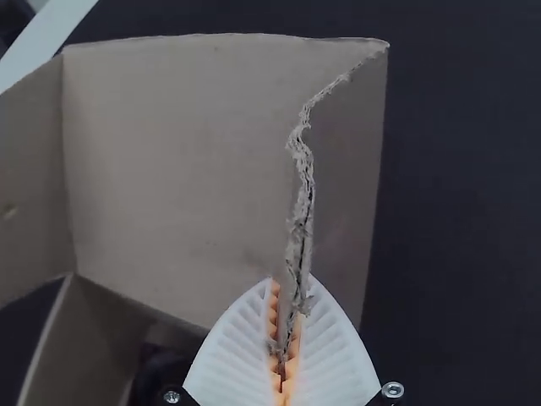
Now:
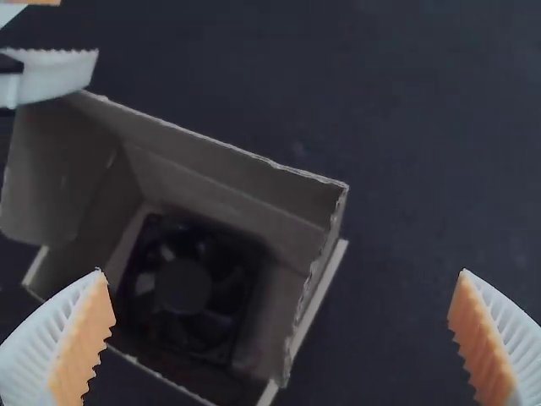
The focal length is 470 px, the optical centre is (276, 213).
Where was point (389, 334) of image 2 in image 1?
out of view
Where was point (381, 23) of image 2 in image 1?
[369, 13]
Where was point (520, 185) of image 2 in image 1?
out of view
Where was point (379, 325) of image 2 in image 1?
out of view
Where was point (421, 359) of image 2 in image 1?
out of view
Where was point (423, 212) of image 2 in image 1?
[487, 251]
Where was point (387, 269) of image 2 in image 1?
[452, 350]
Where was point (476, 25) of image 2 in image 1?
out of view
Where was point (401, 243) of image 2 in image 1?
[466, 306]
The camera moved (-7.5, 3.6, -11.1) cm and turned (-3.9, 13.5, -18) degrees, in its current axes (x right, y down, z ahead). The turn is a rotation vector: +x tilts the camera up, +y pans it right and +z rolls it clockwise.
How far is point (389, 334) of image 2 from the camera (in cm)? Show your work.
In image 1: out of view, so can't triangulate
Depth by eye ~ 35.2 cm
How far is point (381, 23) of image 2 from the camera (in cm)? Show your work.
In image 1: (369, 13)
Lens distortion: too large to triangulate
Depth by eye ~ 53.0 cm
